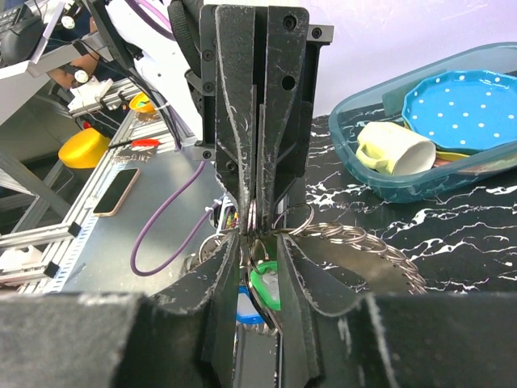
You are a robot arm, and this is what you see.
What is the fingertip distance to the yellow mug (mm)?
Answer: 395 mm.
